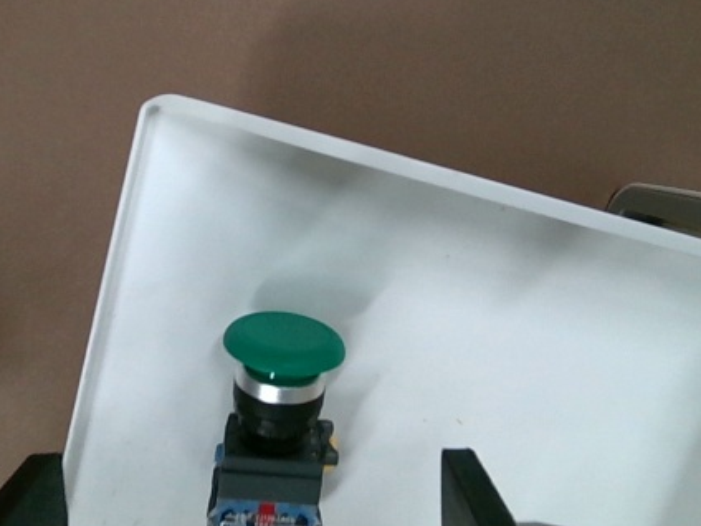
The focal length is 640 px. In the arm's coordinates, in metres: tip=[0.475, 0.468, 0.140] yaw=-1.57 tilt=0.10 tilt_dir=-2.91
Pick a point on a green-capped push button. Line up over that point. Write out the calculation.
Green-capped push button: pixel (278, 434)
Spot straight below the gripper: (256, 386)
Gap right in the image ~ 0.007 m
Gap up in the image ~ -0.020 m
Image right, in the arm's axes = (cos(yaw), sin(yaw)) = (cos(-1.57), sin(-1.57)) = (0.001, -1.000)
Image up, in the arm's axes = (-sin(yaw), cos(yaw)) = (1.000, 0.001)
Move = gap right * image right + gap up * image up = 0.007 * (0.001, -1.000) + (-0.020) * (1.000, 0.001) = (-0.020, -0.007) m
Target = tip + move = (0.475, 0.468) + (-0.020, -0.007) = (0.455, 0.461) m
Length of the move = sqrt((-0.020)**2 + (-0.007)**2) = 0.021 m
Lined up already (within 0.02 m)? 0.021 >= 0.02, so no
